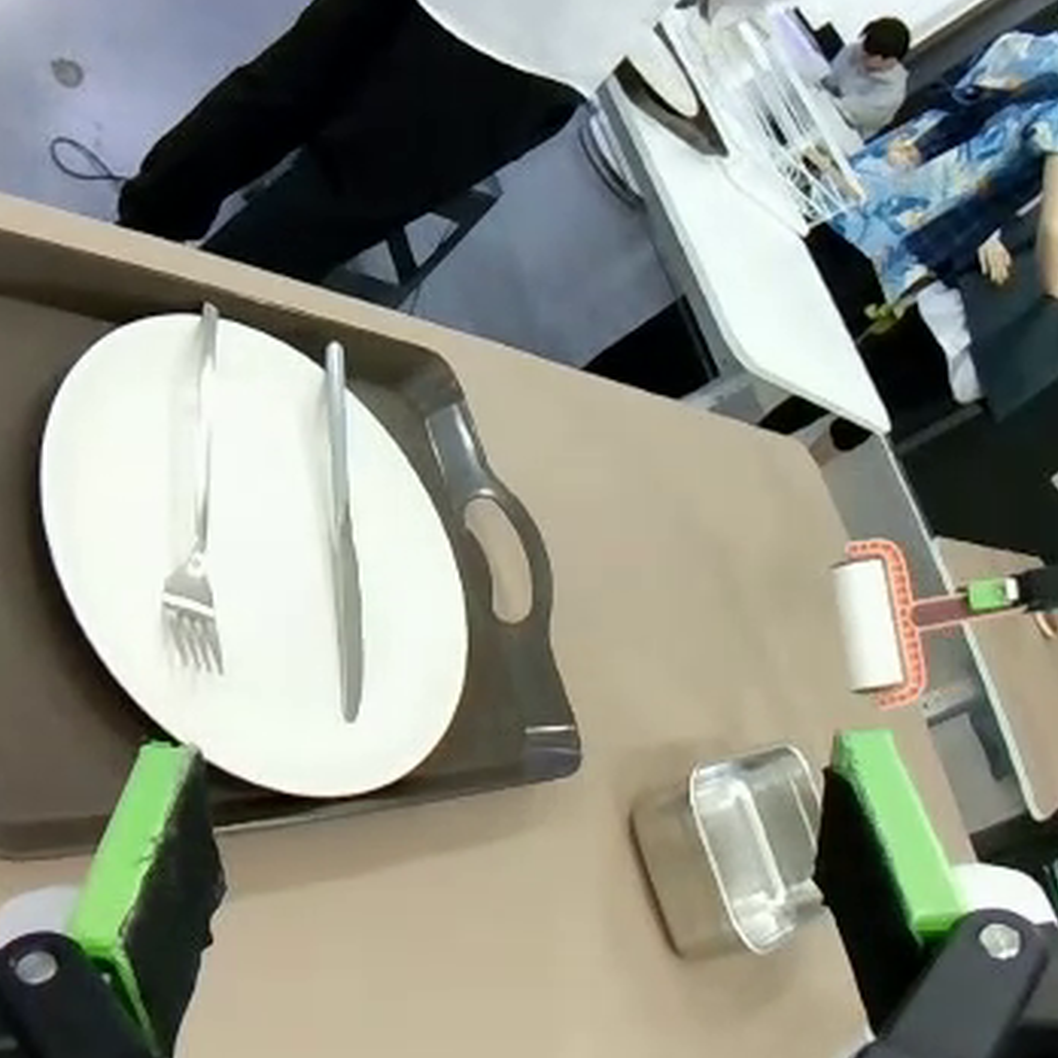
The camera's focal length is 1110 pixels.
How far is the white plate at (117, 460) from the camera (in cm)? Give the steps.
Physical span ≈ 25.1 cm
Edges: (107, 339), (399, 777)
Span in pixels = √((399 - 107)² + (777 - 339)²) = 526 px
Distance from the camera = focal length × physical span / span in pixels = 1110 × 25.1 / 526 = 53.0 cm
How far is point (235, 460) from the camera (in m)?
0.543
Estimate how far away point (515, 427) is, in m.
0.797
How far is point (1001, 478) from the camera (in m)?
4.512
